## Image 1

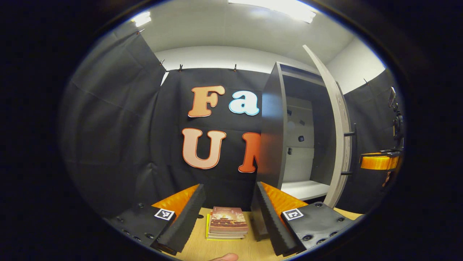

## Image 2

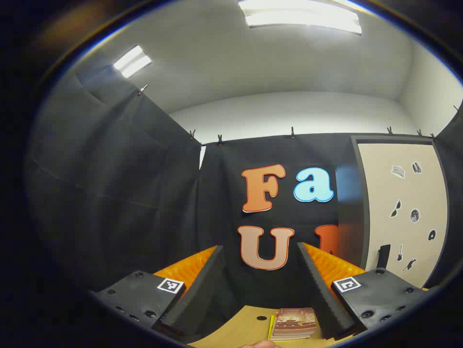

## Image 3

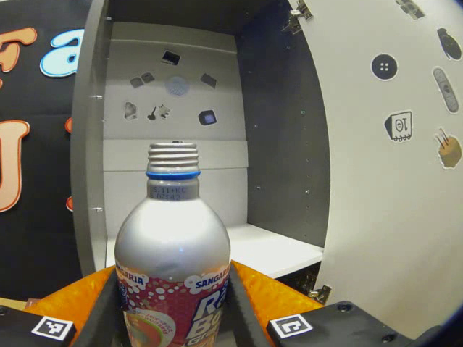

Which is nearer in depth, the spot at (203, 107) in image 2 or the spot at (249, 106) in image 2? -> spot at (249, 106) in image 2
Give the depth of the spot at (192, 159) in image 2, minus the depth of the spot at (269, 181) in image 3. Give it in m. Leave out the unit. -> 0.56
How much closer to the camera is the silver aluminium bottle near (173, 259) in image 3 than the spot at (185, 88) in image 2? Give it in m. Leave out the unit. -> 1.89
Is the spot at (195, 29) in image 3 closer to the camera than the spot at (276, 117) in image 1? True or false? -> false
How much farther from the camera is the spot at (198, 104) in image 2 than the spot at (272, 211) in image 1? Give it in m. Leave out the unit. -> 2.34
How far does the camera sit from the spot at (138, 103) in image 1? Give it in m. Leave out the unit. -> 0.60
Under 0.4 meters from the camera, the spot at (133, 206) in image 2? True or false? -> false
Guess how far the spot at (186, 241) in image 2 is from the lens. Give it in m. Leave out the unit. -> 0.80
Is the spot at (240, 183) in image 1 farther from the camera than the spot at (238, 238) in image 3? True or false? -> true
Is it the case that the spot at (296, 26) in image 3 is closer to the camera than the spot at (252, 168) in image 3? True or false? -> true
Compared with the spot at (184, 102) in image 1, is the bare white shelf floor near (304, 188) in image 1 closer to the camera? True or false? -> true
